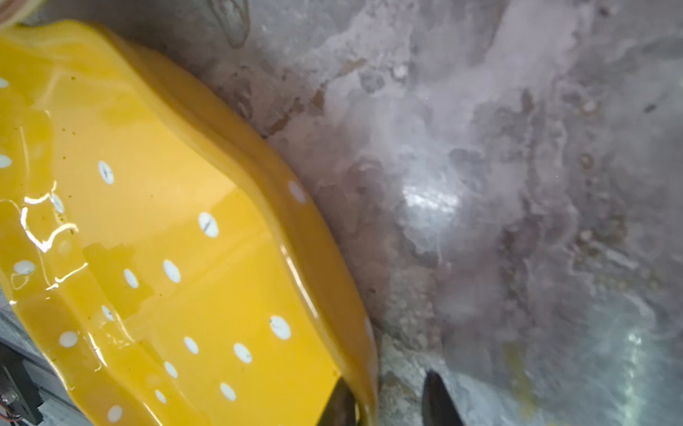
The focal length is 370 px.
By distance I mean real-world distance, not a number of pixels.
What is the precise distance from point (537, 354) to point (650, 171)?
0.048 metres

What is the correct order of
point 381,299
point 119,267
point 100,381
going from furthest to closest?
point 100,381
point 119,267
point 381,299

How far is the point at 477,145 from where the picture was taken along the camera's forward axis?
0.075 metres

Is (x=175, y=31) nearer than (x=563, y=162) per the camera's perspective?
No

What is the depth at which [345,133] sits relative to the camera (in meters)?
0.091

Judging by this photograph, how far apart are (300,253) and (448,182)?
1.45 inches

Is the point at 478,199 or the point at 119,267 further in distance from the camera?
the point at 119,267

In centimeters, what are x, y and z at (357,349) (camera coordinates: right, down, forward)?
(0.5, 3.1, 9.4)

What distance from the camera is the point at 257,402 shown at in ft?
0.510

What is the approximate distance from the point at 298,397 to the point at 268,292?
0.131ft

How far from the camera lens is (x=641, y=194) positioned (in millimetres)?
62

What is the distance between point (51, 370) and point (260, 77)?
33.1 cm

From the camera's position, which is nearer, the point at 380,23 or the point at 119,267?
the point at 380,23

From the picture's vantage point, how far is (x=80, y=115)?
0.463 feet

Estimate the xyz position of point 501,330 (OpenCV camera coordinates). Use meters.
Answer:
(0.040, 0.027, 0.090)

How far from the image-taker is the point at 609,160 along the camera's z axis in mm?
63

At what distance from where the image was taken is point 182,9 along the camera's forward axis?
10.3 cm

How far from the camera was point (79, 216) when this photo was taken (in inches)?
6.76

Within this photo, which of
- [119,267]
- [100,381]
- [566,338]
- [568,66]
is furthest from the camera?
[100,381]

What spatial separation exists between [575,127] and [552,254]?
0.086 ft

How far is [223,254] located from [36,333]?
13.4 centimetres

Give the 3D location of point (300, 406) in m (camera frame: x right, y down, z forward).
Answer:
(-0.013, 0.063, 0.140)

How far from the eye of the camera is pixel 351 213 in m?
0.100
